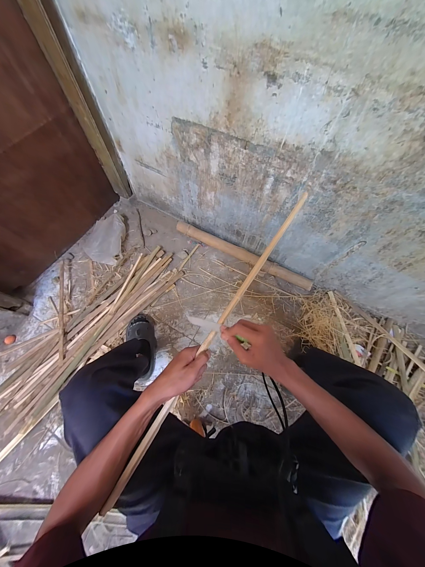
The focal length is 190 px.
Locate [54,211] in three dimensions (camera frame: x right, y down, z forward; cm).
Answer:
(-83.3, -37.7, 100.0)

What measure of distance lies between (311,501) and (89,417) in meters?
0.518

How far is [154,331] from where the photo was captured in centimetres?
97.1

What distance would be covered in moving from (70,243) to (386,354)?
184.9 cm

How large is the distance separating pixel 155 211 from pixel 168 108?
64.8 centimetres

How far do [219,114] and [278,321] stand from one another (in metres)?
0.917

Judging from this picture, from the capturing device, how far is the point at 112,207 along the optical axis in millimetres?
1291

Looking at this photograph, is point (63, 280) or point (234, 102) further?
point (63, 280)

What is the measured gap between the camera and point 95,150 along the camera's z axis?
1.019 metres

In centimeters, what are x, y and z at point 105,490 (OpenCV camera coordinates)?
(-19.5, 37.6, 34.6)

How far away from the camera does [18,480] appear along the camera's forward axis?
766 mm

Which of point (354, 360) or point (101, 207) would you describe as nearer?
point (354, 360)

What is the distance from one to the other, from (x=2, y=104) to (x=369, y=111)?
3.858 ft

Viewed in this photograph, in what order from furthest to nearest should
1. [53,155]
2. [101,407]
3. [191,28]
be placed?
[53,155], [191,28], [101,407]

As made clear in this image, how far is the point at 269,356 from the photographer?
0.371 meters

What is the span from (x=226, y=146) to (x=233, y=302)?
0.622 m

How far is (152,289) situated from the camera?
3.366 ft

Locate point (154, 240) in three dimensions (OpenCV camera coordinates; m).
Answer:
(-0.368, -0.272, 1.199)

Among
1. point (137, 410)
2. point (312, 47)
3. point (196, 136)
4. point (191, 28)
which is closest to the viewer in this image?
point (137, 410)

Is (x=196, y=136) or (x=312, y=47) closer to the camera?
(x=312, y=47)

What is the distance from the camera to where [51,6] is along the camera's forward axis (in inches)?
23.99

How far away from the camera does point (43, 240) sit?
1.021 m

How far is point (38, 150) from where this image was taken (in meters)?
0.824
